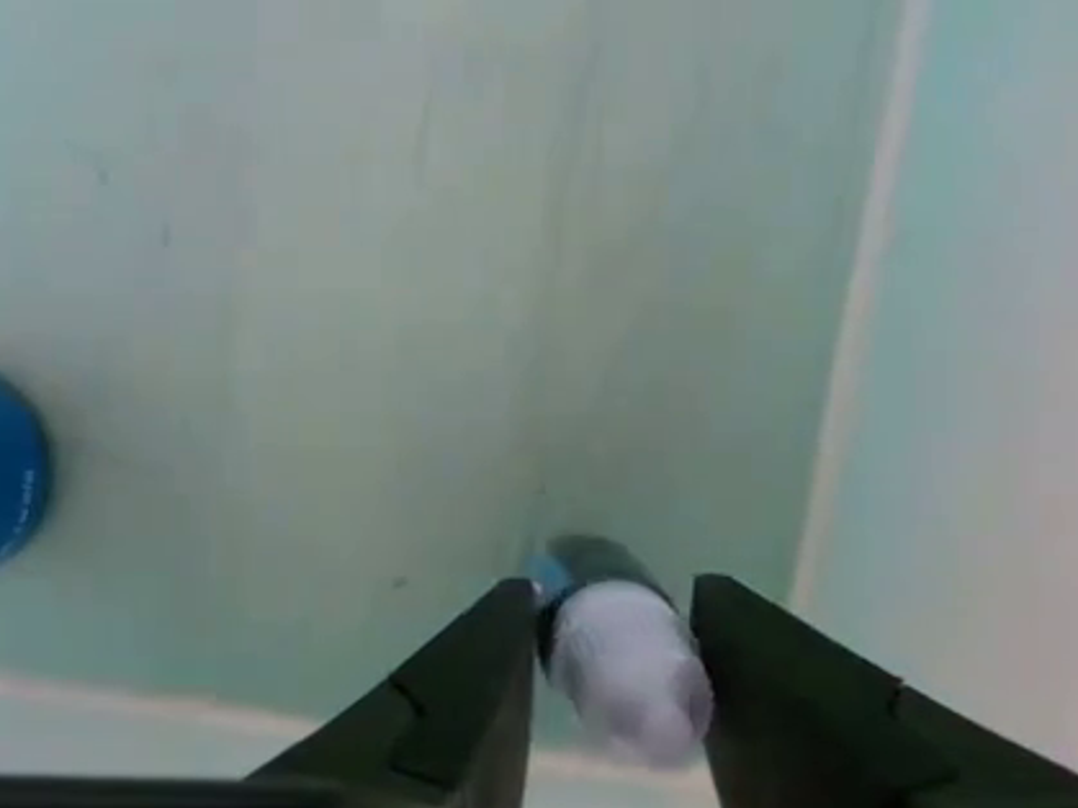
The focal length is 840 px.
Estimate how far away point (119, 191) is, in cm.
13.0
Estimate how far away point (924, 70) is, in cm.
13.6
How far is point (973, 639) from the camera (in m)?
0.149
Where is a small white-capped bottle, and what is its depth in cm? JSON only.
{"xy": [616, 639], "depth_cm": 9.1}
